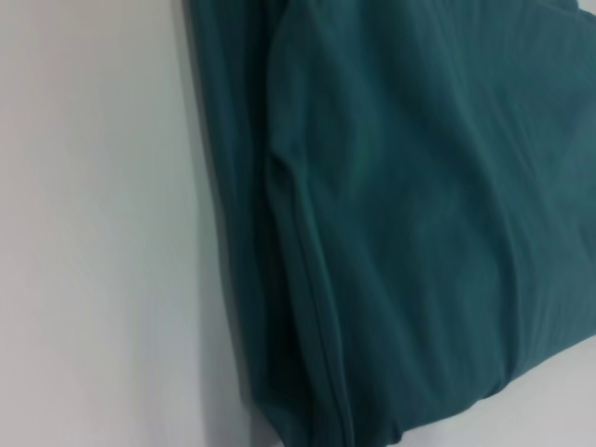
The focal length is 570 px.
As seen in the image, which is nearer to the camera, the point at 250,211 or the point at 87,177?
the point at 87,177

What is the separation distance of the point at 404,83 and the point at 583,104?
23.5 cm

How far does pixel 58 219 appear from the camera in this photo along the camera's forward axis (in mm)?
146

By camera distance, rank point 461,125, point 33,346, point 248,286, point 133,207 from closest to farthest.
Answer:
point 33,346, point 133,207, point 248,286, point 461,125

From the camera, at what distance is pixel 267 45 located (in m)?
0.200

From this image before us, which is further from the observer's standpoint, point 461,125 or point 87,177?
point 461,125

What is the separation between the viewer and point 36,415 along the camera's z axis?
0.137 m

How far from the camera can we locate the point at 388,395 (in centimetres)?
17.9

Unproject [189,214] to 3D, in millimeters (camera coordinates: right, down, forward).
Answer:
(-31, -4, 175)

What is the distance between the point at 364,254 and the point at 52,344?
0.099m

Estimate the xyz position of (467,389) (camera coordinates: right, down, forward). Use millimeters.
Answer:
(62, 57, 201)

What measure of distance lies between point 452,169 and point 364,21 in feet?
0.206

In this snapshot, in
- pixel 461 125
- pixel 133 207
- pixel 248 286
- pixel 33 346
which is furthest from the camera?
pixel 461 125

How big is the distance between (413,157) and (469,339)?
0.226 feet

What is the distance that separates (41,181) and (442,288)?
5.29 inches

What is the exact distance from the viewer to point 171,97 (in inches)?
6.93

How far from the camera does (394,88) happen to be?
208 millimetres

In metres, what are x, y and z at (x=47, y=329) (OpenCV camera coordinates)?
(-0.060, 0.025, 0.141)

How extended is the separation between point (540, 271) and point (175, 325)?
161 millimetres

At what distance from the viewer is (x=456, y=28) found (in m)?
0.278

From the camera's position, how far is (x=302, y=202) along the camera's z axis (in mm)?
185

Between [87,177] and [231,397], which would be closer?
[87,177]

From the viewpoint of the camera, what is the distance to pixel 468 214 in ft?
0.706
